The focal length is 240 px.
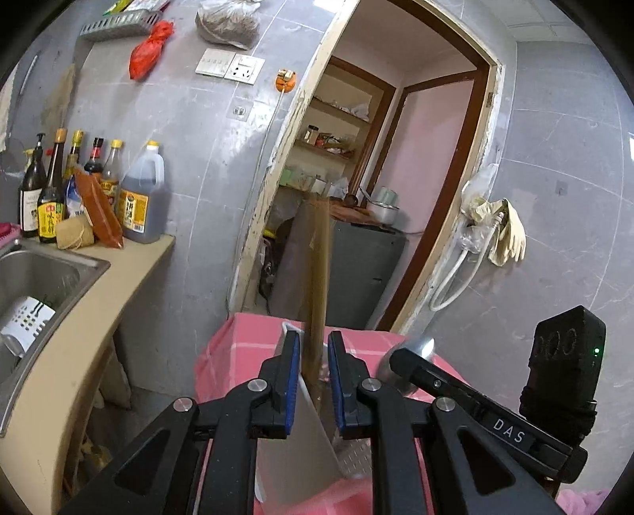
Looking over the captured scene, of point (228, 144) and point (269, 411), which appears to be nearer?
point (269, 411)

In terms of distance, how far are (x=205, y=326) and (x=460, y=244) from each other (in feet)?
3.147

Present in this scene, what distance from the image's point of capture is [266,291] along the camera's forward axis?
180.0 centimetres

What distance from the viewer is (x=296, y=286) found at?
136.3 centimetres

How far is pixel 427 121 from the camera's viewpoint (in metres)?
1.248

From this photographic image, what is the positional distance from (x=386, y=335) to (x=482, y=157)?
0.847m

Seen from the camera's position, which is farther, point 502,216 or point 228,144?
point 502,216

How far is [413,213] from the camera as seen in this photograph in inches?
52.01

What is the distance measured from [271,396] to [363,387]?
32mm

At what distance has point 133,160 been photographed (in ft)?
1.550

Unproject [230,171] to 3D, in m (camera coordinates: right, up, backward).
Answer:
(-0.220, 0.277, -0.577)

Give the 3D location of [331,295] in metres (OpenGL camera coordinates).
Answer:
(0.098, -0.103, -1.285)

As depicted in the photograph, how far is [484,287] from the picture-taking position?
0.791 meters

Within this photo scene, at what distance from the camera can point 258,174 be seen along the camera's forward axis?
1.982 feet

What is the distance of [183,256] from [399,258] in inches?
43.68

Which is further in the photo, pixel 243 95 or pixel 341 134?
pixel 341 134

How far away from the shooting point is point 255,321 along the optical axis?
1.398ft

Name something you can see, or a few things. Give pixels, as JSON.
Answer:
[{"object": "sink", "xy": [47, 273]}, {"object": "chopsticks", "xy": [317, 277]}]
